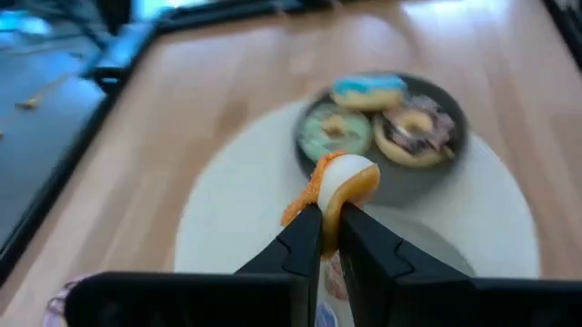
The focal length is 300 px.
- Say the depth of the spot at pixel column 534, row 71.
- 37.7 cm
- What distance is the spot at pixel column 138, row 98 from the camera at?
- 54.9 cm
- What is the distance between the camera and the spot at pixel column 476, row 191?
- 30.1 cm
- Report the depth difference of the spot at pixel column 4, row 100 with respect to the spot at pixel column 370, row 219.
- 251.3 cm
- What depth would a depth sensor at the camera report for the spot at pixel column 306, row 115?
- 38.1 cm
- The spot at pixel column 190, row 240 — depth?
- 34.8 cm
